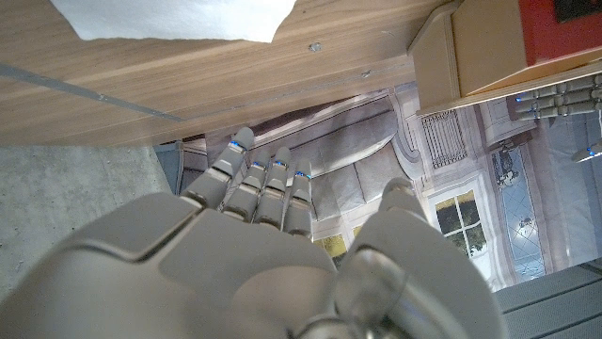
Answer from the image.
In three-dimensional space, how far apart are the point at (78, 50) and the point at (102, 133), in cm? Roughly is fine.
Just about 31 cm.
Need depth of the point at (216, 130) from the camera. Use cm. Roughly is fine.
I'd say 72 cm.
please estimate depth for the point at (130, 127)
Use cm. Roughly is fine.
41 cm, roughly.
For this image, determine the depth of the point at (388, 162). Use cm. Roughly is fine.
Roughly 76 cm from the viewpoint.
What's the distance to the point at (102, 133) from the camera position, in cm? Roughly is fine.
Depth: 40 cm.
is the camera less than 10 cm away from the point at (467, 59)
No
